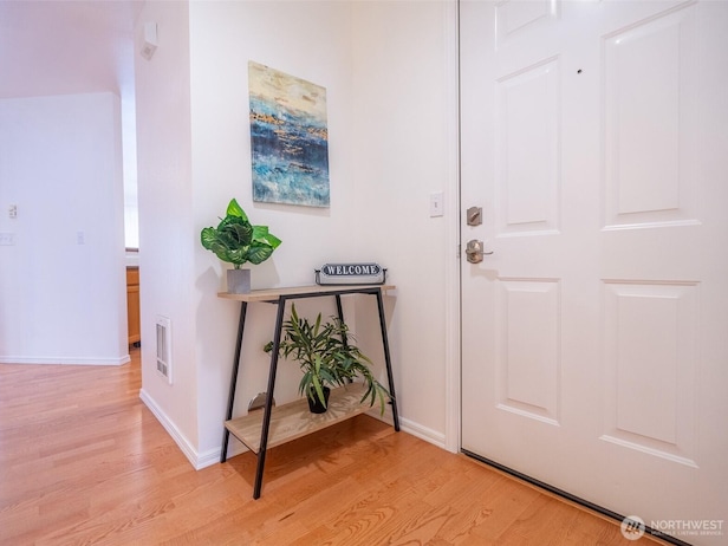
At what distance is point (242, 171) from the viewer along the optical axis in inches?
61.8

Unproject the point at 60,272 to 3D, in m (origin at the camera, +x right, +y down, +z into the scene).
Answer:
(-2.65, -0.01, 3.01)

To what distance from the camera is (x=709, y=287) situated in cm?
99

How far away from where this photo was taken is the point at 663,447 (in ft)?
3.53

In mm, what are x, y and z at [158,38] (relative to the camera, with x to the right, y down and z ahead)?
(-1011, -1155, 1707)

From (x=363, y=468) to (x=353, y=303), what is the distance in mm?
861

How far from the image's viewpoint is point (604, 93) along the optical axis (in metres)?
1.15

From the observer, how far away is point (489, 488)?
4.34ft

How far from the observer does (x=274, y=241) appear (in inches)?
56.2

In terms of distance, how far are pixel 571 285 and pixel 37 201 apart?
160 inches

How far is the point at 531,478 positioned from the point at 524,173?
1167 mm

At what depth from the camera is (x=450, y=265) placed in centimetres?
155

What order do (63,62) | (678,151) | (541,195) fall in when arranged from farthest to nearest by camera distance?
(63,62) → (541,195) → (678,151)

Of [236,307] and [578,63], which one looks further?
[236,307]

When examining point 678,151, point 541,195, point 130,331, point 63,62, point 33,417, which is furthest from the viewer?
point 130,331

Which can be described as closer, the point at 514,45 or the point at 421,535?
the point at 421,535

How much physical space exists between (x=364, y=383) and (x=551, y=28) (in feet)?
5.75

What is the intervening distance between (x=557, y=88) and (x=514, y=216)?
47 centimetres

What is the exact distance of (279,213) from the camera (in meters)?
1.69

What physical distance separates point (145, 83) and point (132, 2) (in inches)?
22.1

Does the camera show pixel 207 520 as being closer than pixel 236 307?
Yes

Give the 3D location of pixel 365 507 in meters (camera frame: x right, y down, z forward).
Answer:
(0.00, 0.82, 1.22)

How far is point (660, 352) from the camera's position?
3.53ft
